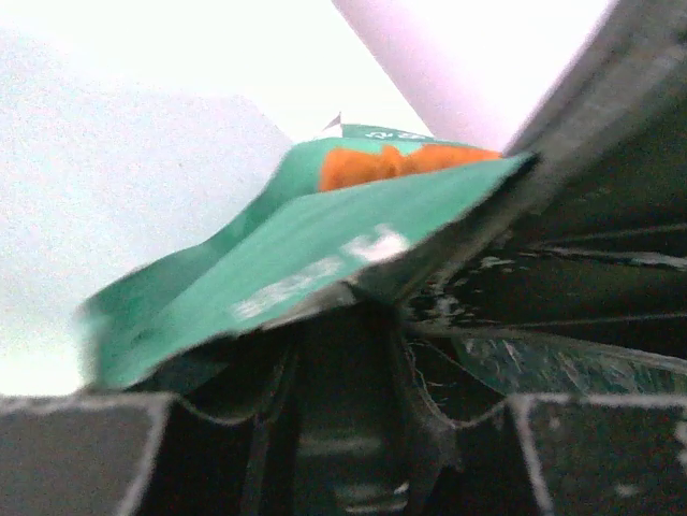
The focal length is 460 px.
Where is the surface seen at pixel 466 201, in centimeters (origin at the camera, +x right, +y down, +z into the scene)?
(2.0, -0.9, 7.4)

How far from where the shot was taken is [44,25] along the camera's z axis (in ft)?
1.065

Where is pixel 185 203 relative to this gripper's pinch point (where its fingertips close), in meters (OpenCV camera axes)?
(-0.115, -0.056, 0.181)

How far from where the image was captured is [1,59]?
0.297m

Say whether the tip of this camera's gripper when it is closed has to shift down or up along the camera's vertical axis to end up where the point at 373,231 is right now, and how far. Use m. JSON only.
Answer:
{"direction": "up", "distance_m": 0.022}

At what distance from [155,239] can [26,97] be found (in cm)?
11.8

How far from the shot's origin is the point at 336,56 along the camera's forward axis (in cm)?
51.8

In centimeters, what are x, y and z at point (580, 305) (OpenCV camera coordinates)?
(4.5, 0.9, 8.7)

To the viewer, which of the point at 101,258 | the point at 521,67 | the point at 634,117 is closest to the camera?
the point at 634,117

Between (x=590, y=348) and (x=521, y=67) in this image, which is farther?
(x=521, y=67)

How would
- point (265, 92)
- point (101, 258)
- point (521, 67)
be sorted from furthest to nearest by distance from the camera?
point (521, 67), point (265, 92), point (101, 258)

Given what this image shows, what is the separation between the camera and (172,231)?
0.317m

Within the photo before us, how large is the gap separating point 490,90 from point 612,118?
22.75 inches

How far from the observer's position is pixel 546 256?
83 millimetres

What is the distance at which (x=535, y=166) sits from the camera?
0.230ft

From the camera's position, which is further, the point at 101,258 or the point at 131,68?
the point at 131,68

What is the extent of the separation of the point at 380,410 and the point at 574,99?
0.255 ft

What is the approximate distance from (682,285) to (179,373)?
3.65 inches

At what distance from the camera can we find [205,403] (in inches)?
3.05

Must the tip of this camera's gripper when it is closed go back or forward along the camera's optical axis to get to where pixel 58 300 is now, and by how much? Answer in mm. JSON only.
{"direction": "forward", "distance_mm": 110}

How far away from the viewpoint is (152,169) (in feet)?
1.074

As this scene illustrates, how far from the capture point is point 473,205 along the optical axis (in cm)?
7.5

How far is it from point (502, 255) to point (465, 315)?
0.063ft

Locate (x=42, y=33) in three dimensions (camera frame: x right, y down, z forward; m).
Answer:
(-0.206, -0.153, 0.321)

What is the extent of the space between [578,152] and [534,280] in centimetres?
2.9

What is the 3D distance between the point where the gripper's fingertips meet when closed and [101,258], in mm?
200

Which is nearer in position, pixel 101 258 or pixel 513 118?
pixel 101 258
